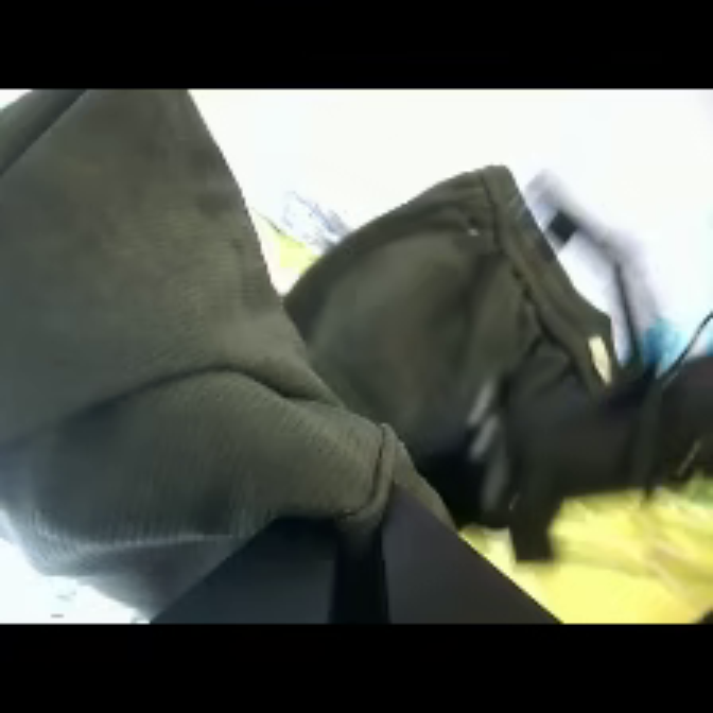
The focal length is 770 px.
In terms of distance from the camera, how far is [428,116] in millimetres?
684

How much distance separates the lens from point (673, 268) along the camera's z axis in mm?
784

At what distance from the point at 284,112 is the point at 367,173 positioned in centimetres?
8.1

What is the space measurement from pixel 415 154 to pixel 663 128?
378mm

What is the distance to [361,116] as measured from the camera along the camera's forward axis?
0.641m

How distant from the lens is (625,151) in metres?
0.820

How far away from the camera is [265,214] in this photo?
0.550 m

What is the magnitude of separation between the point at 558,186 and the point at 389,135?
19.6 cm

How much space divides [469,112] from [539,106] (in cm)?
10.6

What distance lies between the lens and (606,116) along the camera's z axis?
83.3 centimetres

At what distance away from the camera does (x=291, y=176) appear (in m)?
0.575

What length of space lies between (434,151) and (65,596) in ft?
1.555

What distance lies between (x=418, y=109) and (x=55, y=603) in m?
0.506

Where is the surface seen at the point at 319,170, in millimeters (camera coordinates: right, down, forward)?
(-9, -155, 592)

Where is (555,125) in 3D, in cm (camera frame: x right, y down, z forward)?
(22.8, -24.9, 77.9)

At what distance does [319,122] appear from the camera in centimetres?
61.3

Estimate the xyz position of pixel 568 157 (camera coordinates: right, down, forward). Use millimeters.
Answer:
(238, -214, 771)

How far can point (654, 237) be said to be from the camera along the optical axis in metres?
0.788
